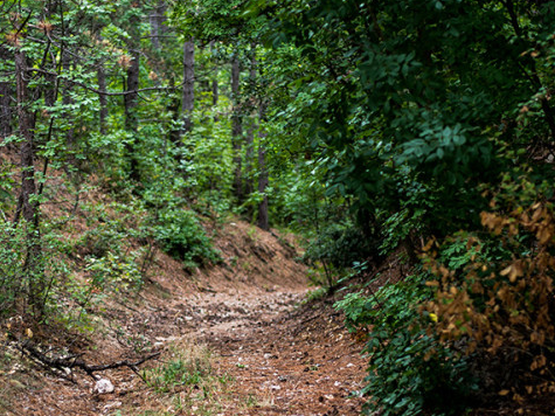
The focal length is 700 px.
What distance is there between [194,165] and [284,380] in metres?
10.4

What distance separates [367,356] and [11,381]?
4.77 metres

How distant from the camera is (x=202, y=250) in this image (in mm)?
21013

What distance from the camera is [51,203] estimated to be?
1602 cm

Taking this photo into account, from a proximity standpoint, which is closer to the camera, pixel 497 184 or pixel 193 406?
pixel 497 184

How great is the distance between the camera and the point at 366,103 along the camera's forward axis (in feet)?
18.9

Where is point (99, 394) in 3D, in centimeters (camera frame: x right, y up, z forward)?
(-237, -249, 904)

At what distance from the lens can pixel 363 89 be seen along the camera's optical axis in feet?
18.6

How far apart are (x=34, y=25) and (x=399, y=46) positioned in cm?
611

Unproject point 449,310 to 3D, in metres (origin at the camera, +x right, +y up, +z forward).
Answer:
(1.19, -0.72, 4.96)

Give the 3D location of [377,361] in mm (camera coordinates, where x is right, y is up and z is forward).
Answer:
(956, -1479, 6746)

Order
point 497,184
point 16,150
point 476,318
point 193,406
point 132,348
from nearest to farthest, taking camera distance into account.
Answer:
point 476,318, point 497,184, point 193,406, point 132,348, point 16,150

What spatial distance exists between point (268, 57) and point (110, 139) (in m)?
3.30

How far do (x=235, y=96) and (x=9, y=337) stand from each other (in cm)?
1799

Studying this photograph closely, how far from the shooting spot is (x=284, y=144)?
34.6 feet

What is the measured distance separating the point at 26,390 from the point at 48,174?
22.2 ft

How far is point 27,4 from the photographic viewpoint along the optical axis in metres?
10.3

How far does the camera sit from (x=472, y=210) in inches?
233

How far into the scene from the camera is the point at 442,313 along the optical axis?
5.07 m

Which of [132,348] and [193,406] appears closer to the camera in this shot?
[193,406]

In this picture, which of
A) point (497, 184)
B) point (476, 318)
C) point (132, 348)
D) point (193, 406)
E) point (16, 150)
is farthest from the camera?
point (16, 150)

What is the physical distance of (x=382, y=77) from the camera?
5339mm

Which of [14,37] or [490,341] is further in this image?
[14,37]
